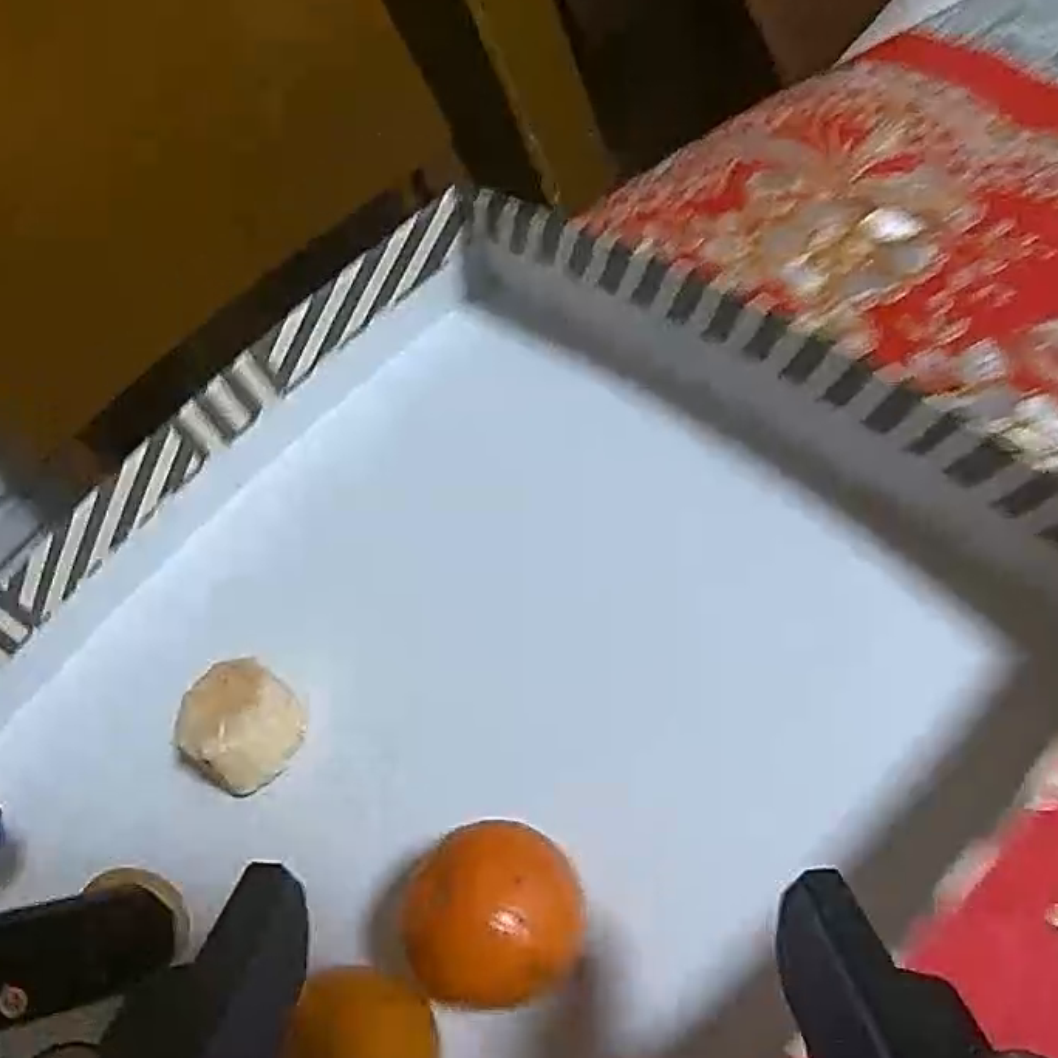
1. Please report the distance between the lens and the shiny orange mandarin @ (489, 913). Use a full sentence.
The shiny orange mandarin @ (489, 913) lies at roughly 0.158 meters from the camera.
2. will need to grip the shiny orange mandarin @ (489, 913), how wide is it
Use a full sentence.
The shiny orange mandarin @ (489, 913) has a width of 0.033 meters.
